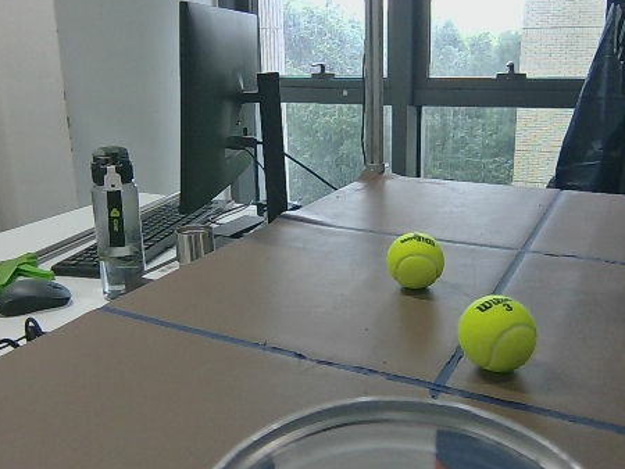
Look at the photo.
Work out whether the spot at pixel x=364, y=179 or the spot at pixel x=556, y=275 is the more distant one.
the spot at pixel x=364, y=179

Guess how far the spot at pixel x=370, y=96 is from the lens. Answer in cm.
137.9 centimetres

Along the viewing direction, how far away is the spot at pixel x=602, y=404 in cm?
52.8 centimetres

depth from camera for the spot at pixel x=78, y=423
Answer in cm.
52.8 centimetres

